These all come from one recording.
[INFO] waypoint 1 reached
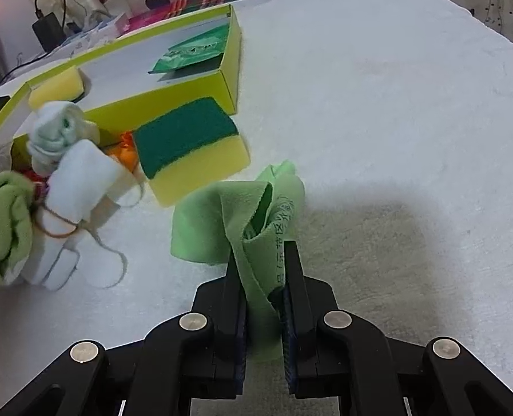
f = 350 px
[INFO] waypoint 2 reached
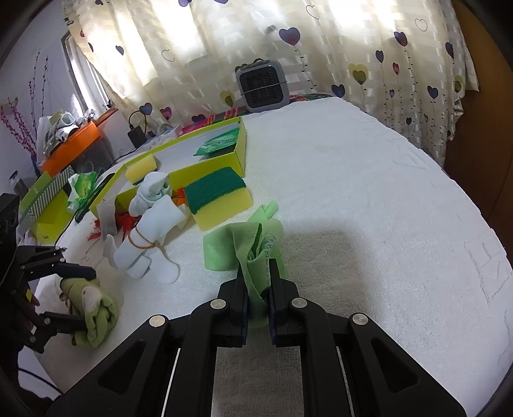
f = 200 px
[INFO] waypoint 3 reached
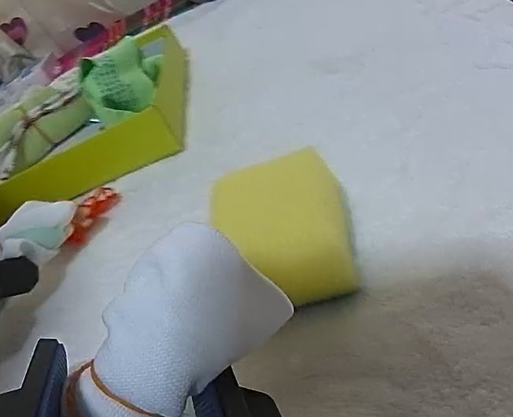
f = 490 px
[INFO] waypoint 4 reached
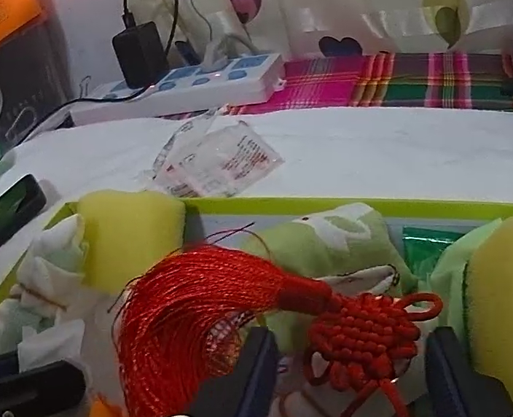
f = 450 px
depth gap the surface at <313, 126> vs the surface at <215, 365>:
0.19 metres.
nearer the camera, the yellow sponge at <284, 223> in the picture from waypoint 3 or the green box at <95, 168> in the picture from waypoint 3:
The yellow sponge.
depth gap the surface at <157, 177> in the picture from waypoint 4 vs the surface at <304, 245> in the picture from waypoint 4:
0.14 metres.
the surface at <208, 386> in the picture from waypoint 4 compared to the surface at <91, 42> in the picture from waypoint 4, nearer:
The surface at <208, 386> in the picture from waypoint 4.
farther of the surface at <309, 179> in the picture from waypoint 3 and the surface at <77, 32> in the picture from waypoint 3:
The surface at <77, 32> in the picture from waypoint 3.
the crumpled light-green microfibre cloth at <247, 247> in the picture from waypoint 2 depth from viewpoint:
0.11 metres.
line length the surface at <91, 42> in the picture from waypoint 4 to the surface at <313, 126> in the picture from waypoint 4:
0.42 metres.
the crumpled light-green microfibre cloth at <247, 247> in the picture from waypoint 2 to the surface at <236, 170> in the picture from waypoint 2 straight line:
0.13 metres.
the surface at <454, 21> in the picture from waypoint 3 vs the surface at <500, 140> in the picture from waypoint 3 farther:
The surface at <454, 21> in the picture from waypoint 3.
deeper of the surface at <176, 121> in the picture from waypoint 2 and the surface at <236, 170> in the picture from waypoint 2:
The surface at <176, 121> in the picture from waypoint 2.
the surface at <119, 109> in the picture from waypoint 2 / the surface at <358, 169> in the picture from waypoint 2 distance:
0.77 metres.
